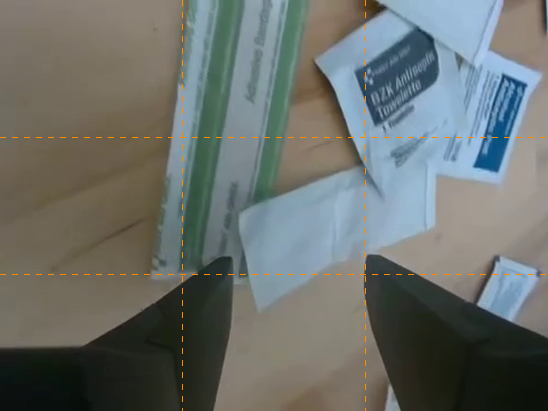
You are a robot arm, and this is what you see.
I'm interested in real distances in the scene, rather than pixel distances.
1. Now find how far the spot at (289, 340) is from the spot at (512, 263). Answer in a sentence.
The distance from the spot at (512, 263) to the spot at (289, 340) is 13.7 cm.
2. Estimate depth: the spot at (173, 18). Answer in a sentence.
The depth of the spot at (173, 18) is 8.8 cm.
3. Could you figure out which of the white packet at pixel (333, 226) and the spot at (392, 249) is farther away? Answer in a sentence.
Of the white packet at pixel (333, 226) and the spot at (392, 249), the one with the larger depth is the spot at (392, 249).
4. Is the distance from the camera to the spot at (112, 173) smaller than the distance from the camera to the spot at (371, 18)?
yes
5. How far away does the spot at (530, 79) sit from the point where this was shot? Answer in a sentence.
The depth of the spot at (530, 79) is 16.2 cm.
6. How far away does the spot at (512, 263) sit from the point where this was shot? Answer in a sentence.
From the viewpoint of this photo, the spot at (512, 263) is 19.7 cm away.
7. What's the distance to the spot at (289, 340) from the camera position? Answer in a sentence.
From where the picture was taken, the spot at (289, 340) is about 13.5 cm away.
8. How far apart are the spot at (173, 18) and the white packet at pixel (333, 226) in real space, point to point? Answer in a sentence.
The distance from the spot at (173, 18) to the white packet at pixel (333, 226) is 7.7 cm.
